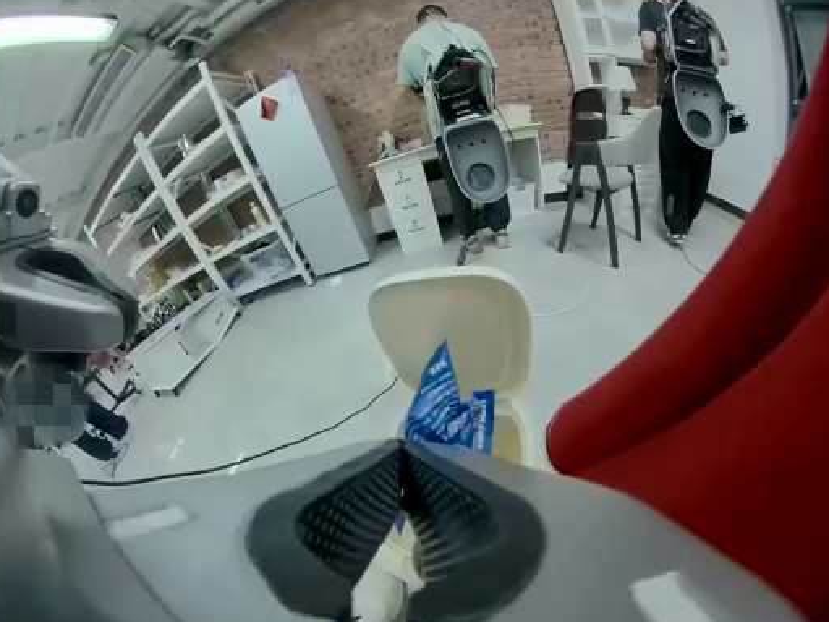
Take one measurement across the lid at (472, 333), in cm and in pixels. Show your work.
Real size ≈ 17.9 cm
Edges: (376, 333), (530, 333)
Apparent size = 530 − 376 = 154 px
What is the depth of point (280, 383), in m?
1.182
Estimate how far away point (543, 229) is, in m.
1.619
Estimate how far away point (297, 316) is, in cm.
170.2
